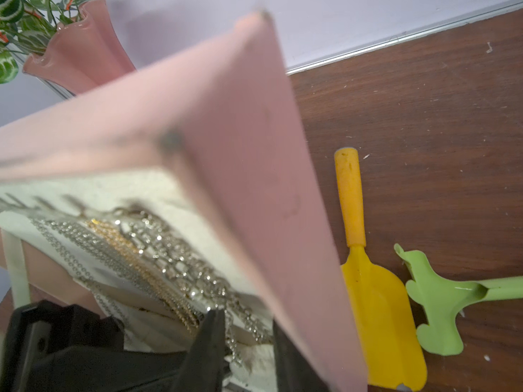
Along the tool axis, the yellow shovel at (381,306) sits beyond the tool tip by 7 cm.
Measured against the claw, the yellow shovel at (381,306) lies right.
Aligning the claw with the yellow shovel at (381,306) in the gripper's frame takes 12 cm right and 9 cm down.
